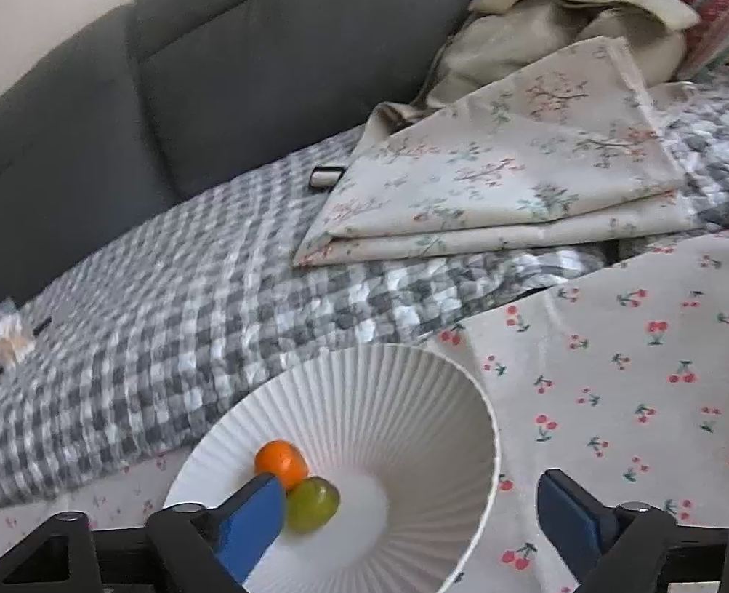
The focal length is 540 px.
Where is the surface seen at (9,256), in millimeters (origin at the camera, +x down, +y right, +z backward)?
(-100, -733, -946)

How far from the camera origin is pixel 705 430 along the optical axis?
0.734 feet

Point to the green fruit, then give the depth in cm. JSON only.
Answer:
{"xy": [311, 504], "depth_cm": 28.8}

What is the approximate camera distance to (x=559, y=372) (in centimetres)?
30.8

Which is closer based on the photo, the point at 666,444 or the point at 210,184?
the point at 666,444

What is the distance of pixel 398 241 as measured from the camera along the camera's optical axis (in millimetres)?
406

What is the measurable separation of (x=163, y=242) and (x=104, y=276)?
0.114m

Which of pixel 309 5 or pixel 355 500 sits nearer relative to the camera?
pixel 355 500

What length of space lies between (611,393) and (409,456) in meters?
0.120

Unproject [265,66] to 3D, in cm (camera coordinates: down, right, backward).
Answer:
(-35.7, -15.7, -78.3)

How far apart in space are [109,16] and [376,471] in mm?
1041

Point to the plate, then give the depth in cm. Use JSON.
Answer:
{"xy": [411, 401], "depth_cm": 31.3}

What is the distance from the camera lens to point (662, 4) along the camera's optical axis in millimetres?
377

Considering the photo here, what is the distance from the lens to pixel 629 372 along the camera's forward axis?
0.911ft

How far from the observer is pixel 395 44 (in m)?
0.734

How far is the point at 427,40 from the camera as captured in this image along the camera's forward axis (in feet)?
2.379

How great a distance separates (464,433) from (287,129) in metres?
0.652

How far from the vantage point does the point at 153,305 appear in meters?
0.516

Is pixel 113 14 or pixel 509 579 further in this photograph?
pixel 113 14
